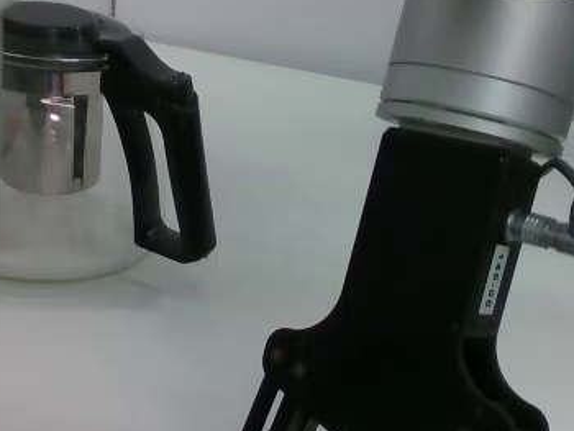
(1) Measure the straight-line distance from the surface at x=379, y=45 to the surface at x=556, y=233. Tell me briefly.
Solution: Roughly 632 mm in a straight line.
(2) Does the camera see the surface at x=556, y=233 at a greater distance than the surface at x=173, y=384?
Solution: No
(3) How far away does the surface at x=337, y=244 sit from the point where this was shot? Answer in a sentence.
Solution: It's about 578 mm away.
